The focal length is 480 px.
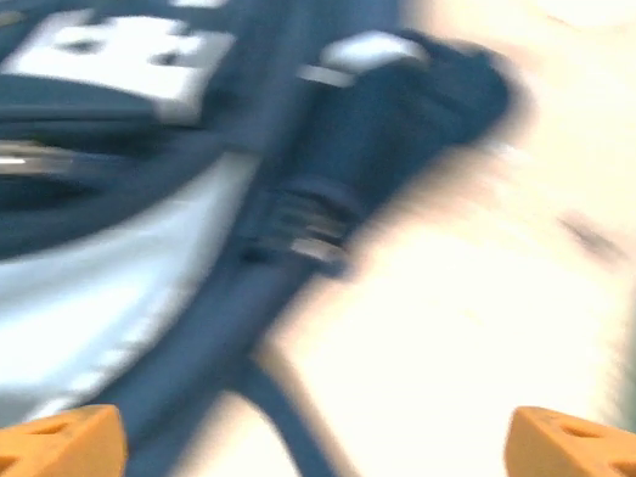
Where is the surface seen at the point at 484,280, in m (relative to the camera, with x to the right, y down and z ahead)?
(0.089, 0.022, 0.255)

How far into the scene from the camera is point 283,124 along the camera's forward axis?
23.8 centimetres

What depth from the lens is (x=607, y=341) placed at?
0.766 feet

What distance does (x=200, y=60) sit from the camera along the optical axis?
0.814ft

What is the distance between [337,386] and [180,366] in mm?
85

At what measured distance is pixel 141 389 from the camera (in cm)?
22.5

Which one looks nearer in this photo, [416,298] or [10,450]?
[10,450]

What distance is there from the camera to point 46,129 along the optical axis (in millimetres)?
240

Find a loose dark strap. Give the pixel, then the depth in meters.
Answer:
[297,442], 0.252 meters

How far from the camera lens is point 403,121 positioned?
0.253 metres

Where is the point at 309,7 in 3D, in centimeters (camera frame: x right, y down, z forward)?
(-0.5, -12.3, 26.0)

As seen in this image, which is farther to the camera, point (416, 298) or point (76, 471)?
point (416, 298)

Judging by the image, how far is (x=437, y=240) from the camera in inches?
10.53

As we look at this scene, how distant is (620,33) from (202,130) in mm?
242

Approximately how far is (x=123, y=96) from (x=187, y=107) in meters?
0.035

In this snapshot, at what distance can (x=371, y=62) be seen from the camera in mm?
244

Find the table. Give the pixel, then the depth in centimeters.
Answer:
(448, 308), 25.5 centimeters

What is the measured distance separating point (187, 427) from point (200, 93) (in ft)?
0.544
